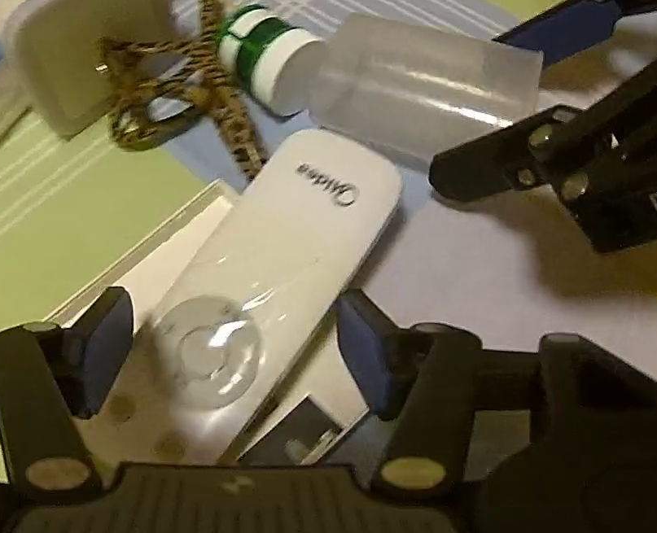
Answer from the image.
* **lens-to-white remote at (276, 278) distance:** 6.6 inches
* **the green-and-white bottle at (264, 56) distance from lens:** 7.8 inches
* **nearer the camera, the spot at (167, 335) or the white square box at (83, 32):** the spot at (167, 335)
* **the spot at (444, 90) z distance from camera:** 7.2 inches
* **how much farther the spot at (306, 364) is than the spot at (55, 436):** 4.2 inches
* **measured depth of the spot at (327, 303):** 6.6 inches
